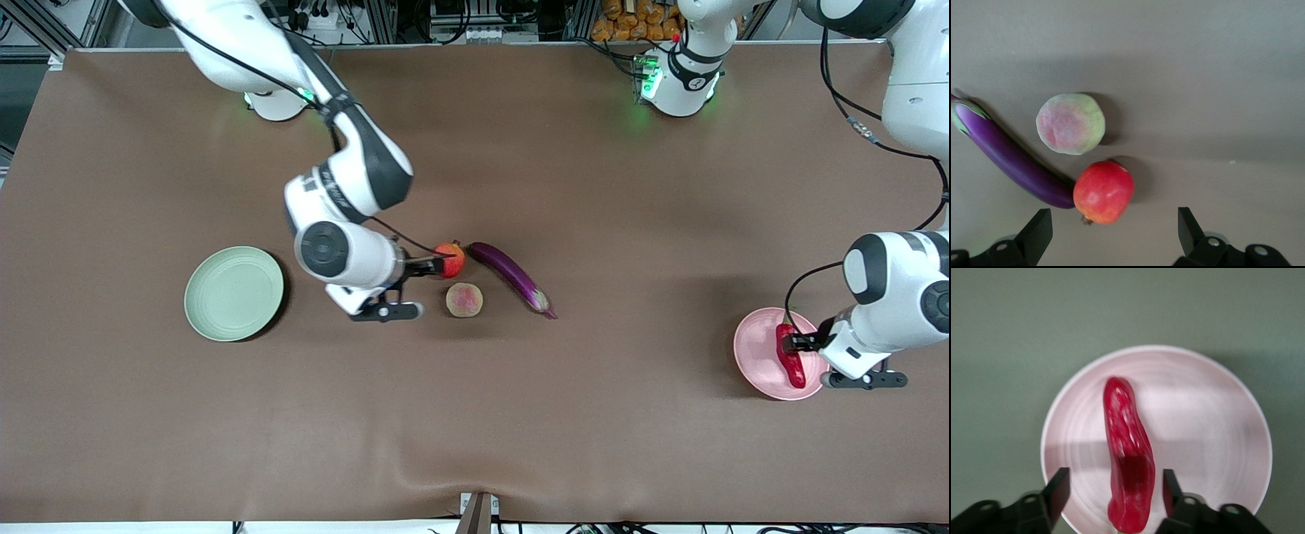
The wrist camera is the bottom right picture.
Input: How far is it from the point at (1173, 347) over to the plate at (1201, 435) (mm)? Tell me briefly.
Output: The distance of the point at (1173, 347) from the plate at (1201, 435) is about 85mm.
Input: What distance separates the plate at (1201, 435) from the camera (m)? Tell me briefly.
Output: The plate at (1201, 435) appears at a camera distance of 0.200m.
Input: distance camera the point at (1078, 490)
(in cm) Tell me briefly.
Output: The estimated depth of the point at (1078, 490) from the camera is 21.1cm.
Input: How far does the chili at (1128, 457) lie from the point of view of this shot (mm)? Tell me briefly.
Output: Measured from the camera, the chili at (1128, 457) is 174mm away.
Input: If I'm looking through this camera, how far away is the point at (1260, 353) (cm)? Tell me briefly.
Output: The depth of the point at (1260, 353) is 19.2cm.
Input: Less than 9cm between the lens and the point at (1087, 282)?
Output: No.
